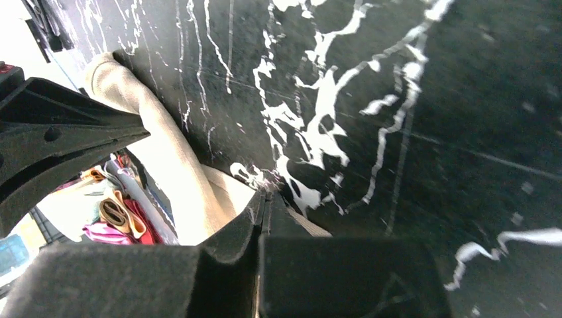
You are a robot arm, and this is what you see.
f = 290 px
Input: The surface at (64, 200) — depth? Roughly is fine.
Output: Somewhere near 30in.
Input: What distance is the surface at (316, 161) from the camera at? Roughly is fine.
Output: Approximately 4in.
Input: Which object, the surface at (187, 81) or the surface at (361, 100), has more distance to the camera?
Output: The surface at (187, 81) is the farther one.
Input: The surface at (199, 76) vs the surface at (354, 72): how much deeper into the scene is the first? Roughly is fine.
Output: Close to 3in.
Input: camera to the surface at (476, 279) distance pls
Roughly is fine.
Output: The camera is 3in from the surface at (476, 279).
